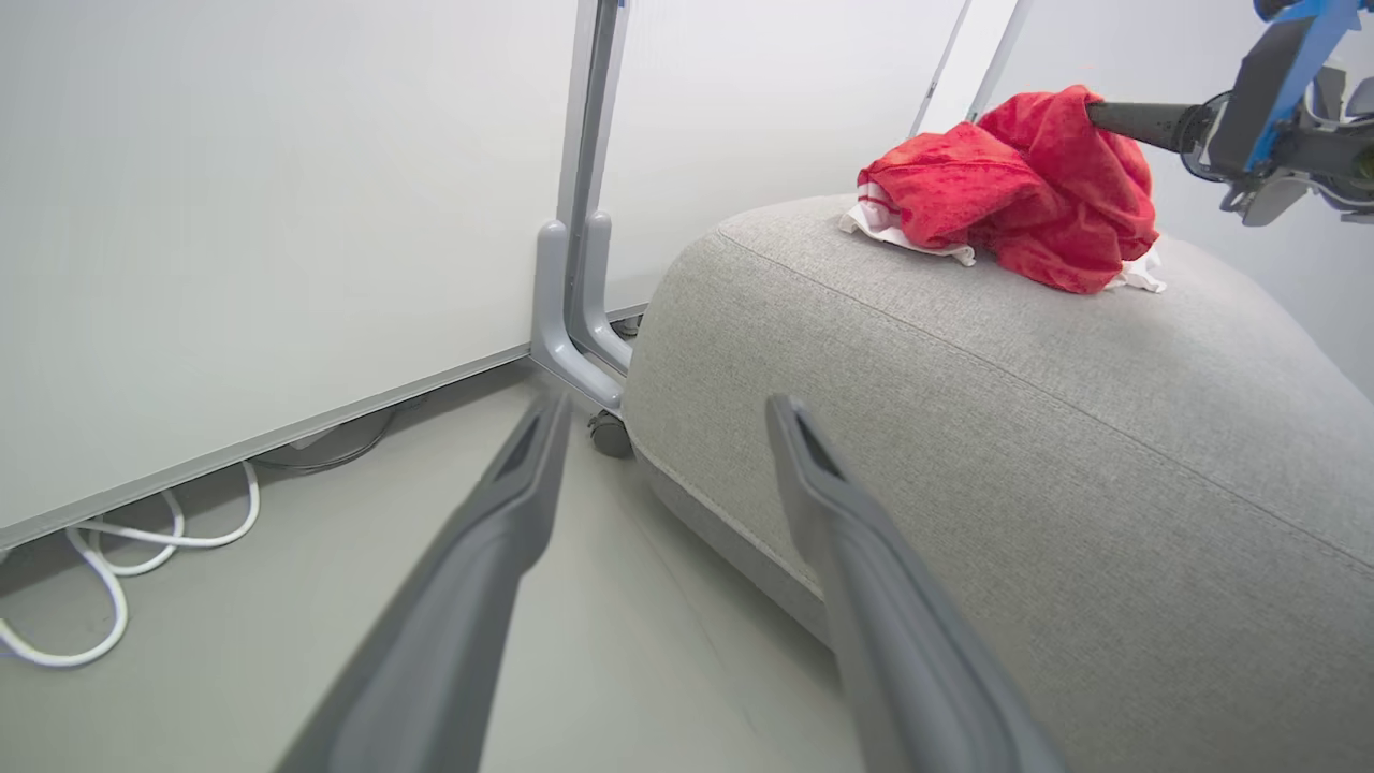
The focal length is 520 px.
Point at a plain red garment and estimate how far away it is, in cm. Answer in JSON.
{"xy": [1023, 186], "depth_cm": 33.8}
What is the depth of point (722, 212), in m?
0.898
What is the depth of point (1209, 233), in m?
1.001
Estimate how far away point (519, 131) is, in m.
0.523
